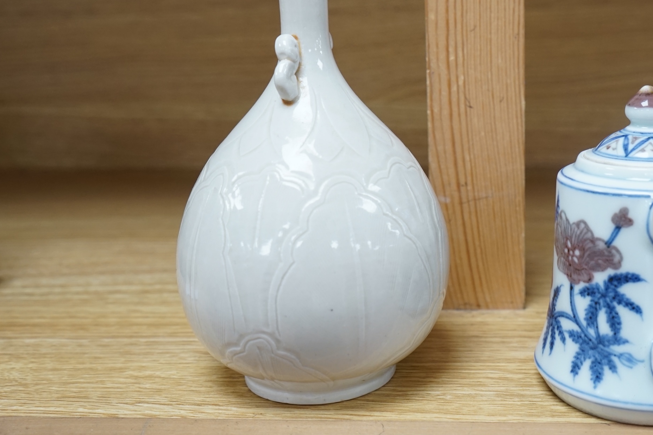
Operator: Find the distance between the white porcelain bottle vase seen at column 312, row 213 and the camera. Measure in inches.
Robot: about 19.5 in
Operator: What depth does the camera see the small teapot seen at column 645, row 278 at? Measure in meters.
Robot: about 0.502 m
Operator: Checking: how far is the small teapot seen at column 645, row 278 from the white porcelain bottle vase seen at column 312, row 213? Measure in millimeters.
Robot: about 159 mm
